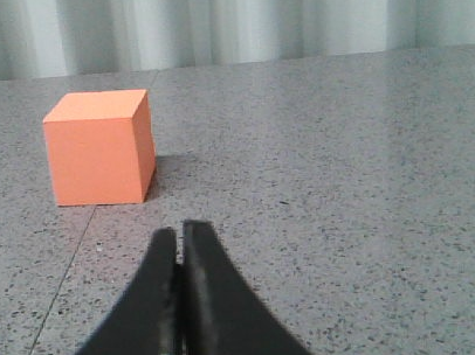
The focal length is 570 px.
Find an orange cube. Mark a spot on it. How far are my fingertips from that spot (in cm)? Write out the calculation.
Where the fingertips would meet: at (187, 268), depth ≈ 11.7 cm
Orange cube: at (97, 132), depth ≈ 37.2 cm
Forward = object depth - fingertip depth = 37.2 - 11.7 = 25.5 cm
Right of the fingertips ≈ -5.2 cm
Down from the fingertips ≈ -1.8 cm
Total distance = sqrt(forward^2 + right^2 + down^2) = sqrt(25.5^2 + (-5.2)^2 + (-1.8)^2) = 26.1 cm
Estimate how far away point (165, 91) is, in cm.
62.5
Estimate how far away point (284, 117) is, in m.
0.509
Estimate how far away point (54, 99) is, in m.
0.640
